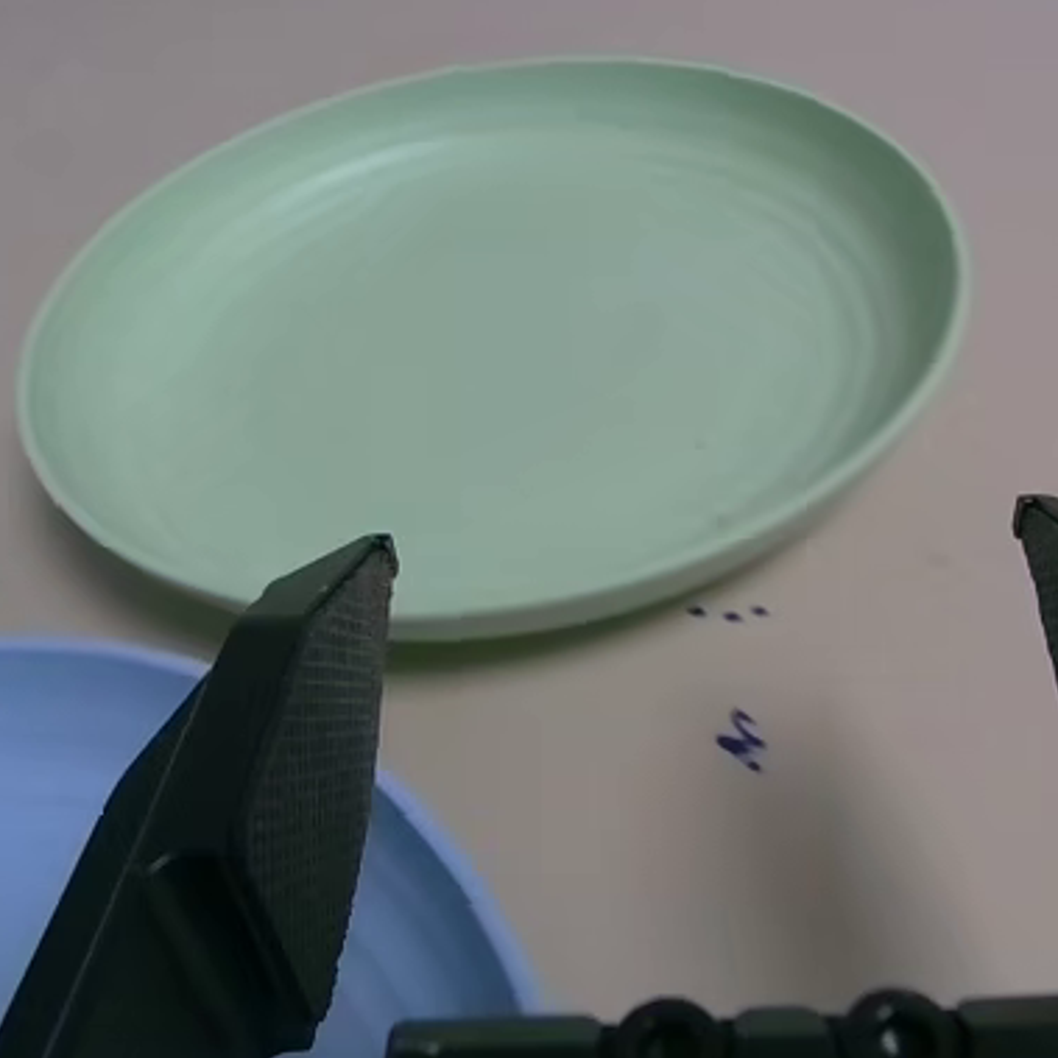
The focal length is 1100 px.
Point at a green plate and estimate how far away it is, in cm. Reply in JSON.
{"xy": [562, 322], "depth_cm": 24.5}
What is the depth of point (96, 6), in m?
0.438
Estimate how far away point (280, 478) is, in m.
0.218
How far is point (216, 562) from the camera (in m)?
0.200
